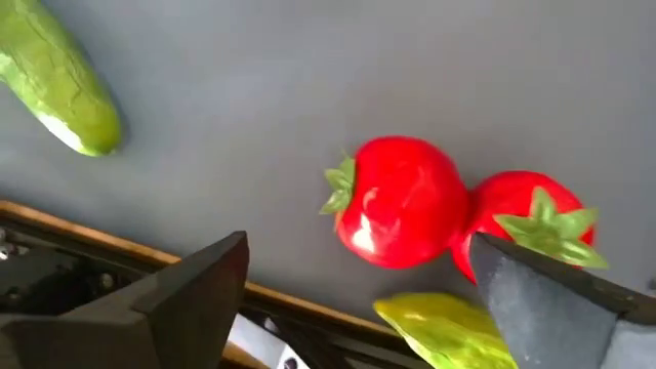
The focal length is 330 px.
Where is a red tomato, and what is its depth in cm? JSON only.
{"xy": [502, 195], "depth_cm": 16.1}
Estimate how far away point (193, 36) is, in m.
0.188
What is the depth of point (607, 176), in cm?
20.5
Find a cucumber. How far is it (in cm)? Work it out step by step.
Location: (46, 72)
Edge pixels: (25, 104), (80, 53)
Apparent span = √((80 − 25)² + (104 − 53)²) = 75 px
Real span ≈ 3.7 cm
Depth = focal length × real span / apparent span = 330 × 3.7 / 75 = 16.3 cm
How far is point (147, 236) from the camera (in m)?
0.206
